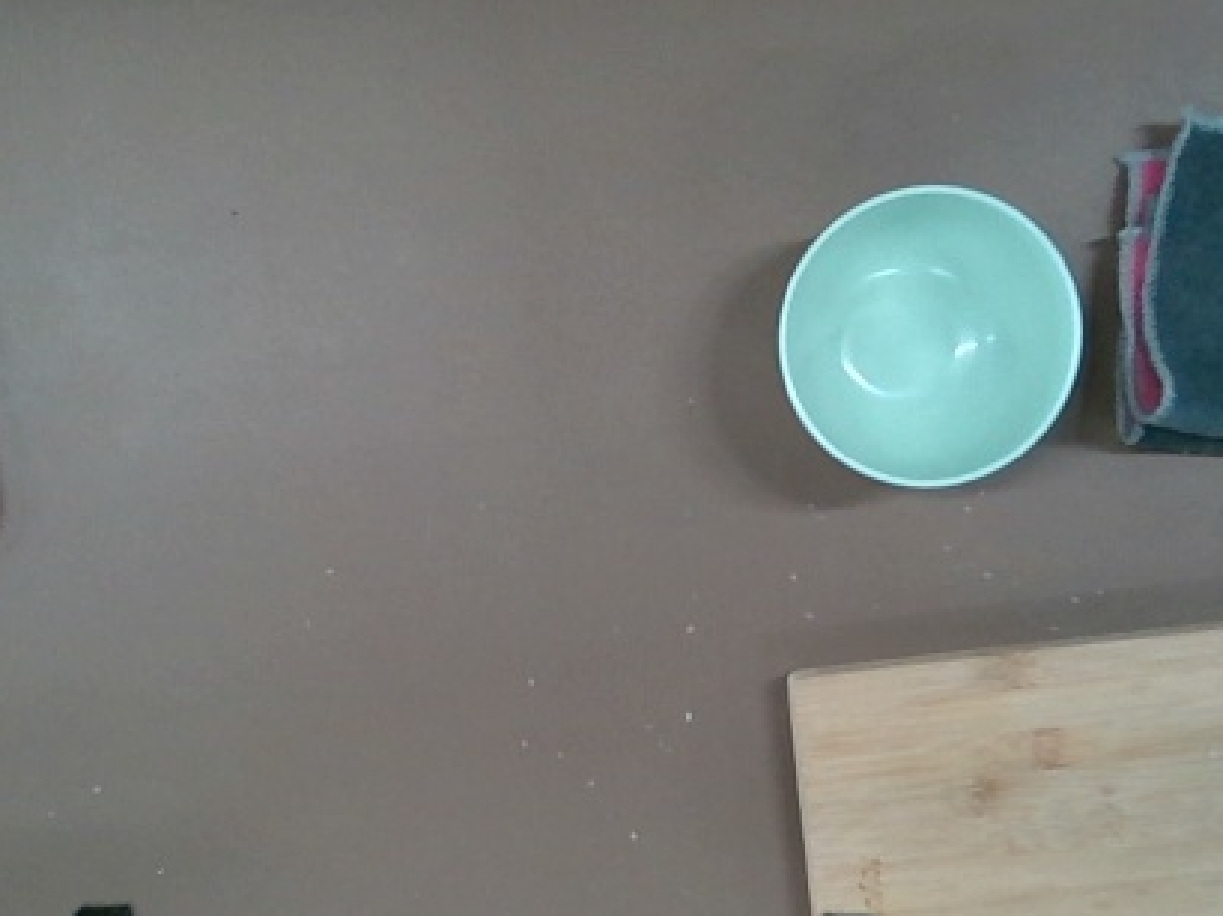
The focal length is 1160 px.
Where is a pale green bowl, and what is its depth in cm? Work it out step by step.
Position in the image: (932, 308)
Edges: (780, 335), (1081, 335)
Size in pixels = 1081 - 780 = 301 px
Physical size ≈ 11.9 cm
Distance from the camera = focal length × physical size / size in pixels = 1160 × 11.9 / 301 = 45.9 cm
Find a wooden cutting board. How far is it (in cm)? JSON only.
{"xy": [1111, 881], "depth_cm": 51.7}
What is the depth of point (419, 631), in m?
0.540
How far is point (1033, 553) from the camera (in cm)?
52.1
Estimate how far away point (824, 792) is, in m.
0.522
